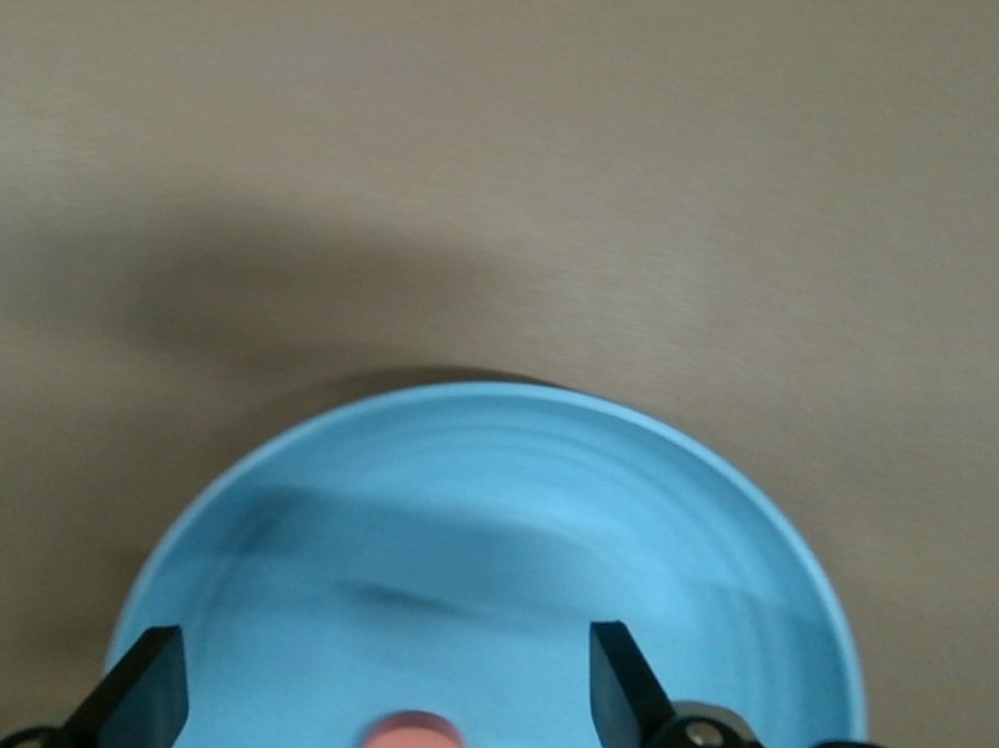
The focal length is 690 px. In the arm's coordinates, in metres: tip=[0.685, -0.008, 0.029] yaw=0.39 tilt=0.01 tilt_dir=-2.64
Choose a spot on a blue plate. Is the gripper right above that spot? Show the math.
Blue plate: at (420, 549)
Spot straight below the gripper: (396, 580)
Error right in the image ≈ 0.007 m
Error up in the image ≈ 0.009 m
Image right, in the arm's axes = (cos(yaw), sin(yaw)) = (cos(0.39), sin(0.39)) = (0.925, 0.380)
Image up, in the arm's axes = (-sin(yaw), cos(yaw)) = (-0.380, 0.925)
Move = error right * image right + error up * image up = 0.007 * (0.925, 0.380) + 0.009 * (-0.380, 0.925) = (0.003, 0.011) m
Target = tip + move = (0.685, -0.008) + (0.003, 0.011) = (0.688, 0.003) m
Length of the move = sqrt(0.003^2 + 0.011^2) = 0.011 m
Lined up (within 0.02 m)? 0.011 < 0.02, so yes
